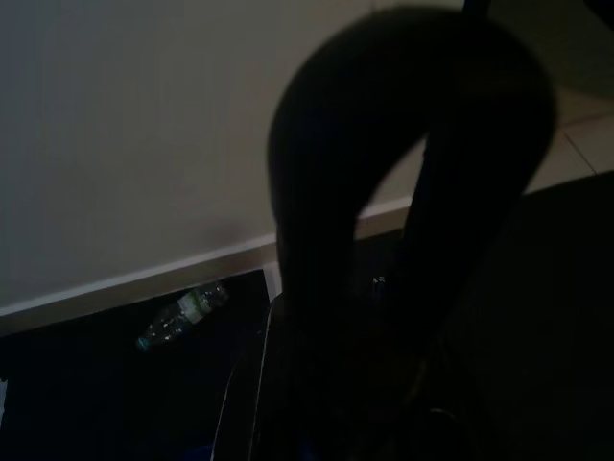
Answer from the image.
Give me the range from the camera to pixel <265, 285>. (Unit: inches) About 32.1 inches.
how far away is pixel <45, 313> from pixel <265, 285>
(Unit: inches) About 17.9 inches.
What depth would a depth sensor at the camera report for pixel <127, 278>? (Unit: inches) About 29.9 inches.
